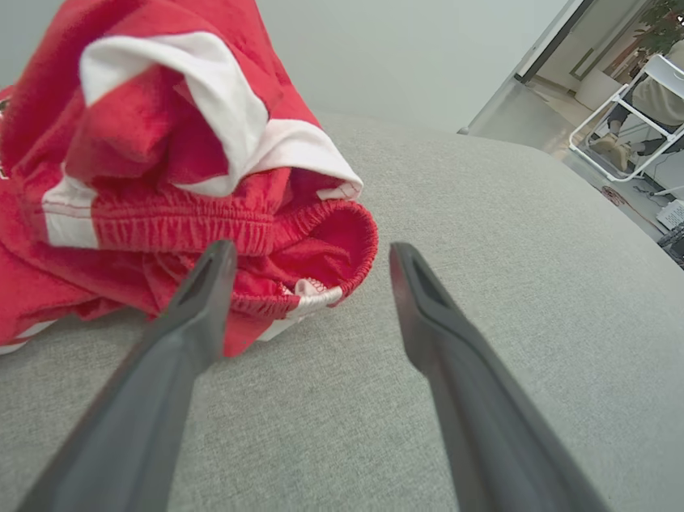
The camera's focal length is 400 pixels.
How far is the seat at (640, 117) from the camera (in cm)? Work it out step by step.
Real size: about 47.2 cm
Endpoints: (616, 92), (668, 147)
Size in the image = sqrt((668 - 616)^2 + (147 - 92)^2) = 76 px
Distance from the camera = focal length * real size / size in the image = 400 * 47.2 / 76 = 248.4 cm
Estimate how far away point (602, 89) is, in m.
3.822
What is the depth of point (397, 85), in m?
0.903
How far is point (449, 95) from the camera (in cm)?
101.7
